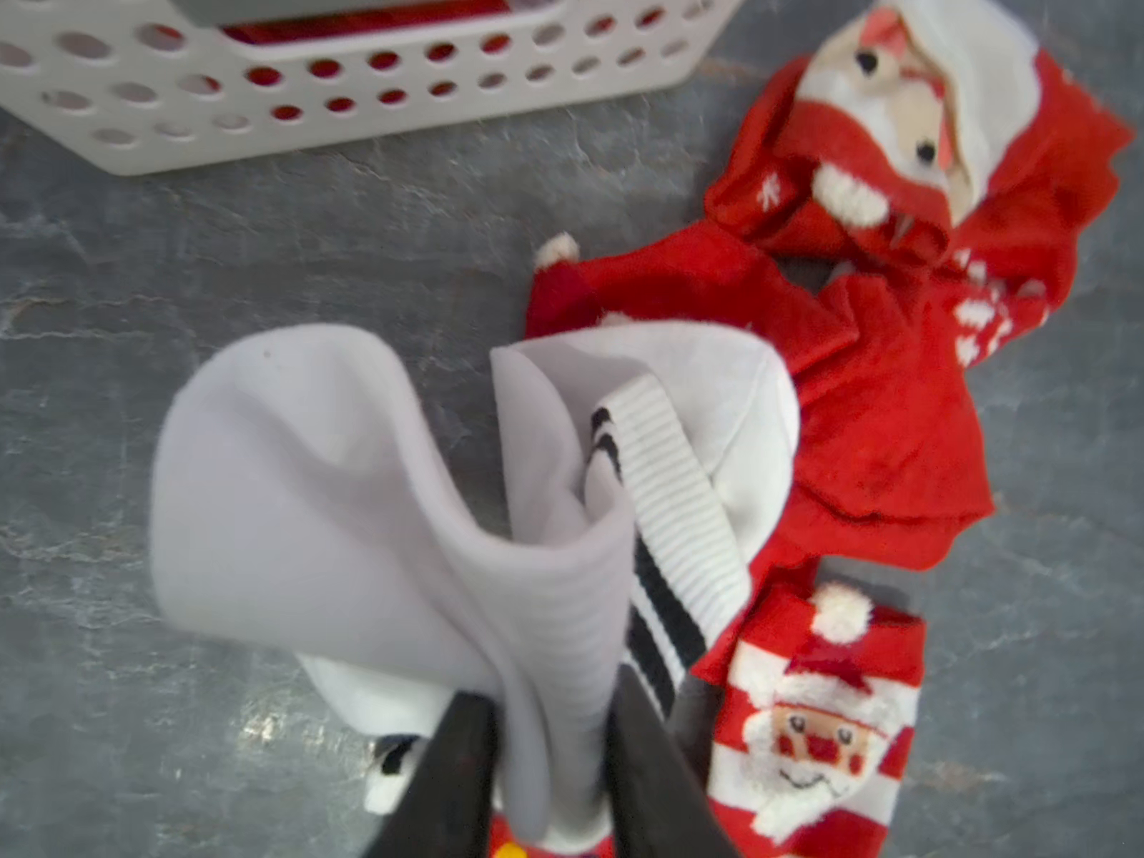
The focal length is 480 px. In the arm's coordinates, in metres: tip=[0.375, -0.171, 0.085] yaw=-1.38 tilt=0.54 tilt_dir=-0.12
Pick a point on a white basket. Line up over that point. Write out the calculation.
White basket: at (148, 99)
Where the gripper would land: (500, 590)
Gap right in the image ≈ -0.091 m
Gap up in the image ≈ 0.126 m
Image right, in the arm's axes = (cos(yaw), sin(yaw)) = (cos(-1.38), sin(-1.38)) = (0.190, -0.982)
Image up, in the arm's axes = (-sin(yaw), cos(yaw)) = (0.982, 0.190)
Move = gap right × image right + gap up × image up = -0.091 × (0.190, -0.982) + 0.126 × (0.982, 0.190) = (0.106, 0.113) m
Goal = tip + move = (0.375, -0.171) + (0.106, 0.113) = (0.481, -0.058) m
Distance to move = √(0.106² + 0.113²) = 0.155 m
Lined up already (within 0.02 m)? 0.155 ≥ 0.02, so no
